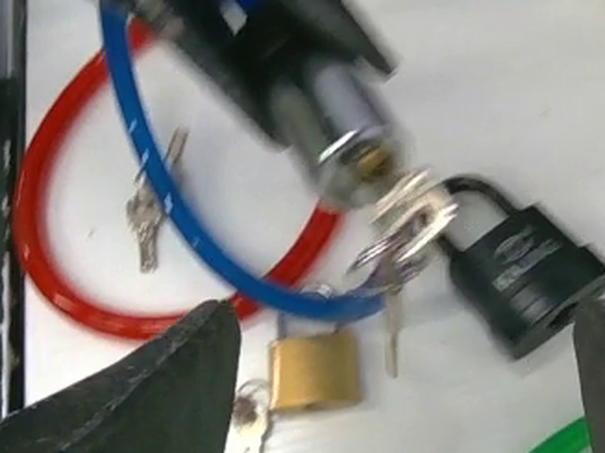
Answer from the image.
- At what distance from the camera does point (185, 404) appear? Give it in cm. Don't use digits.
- twelve centimetres
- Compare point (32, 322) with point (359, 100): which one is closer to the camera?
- point (359, 100)
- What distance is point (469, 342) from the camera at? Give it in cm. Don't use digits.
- thirty-five centimetres
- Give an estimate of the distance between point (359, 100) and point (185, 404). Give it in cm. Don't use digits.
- nine centimetres
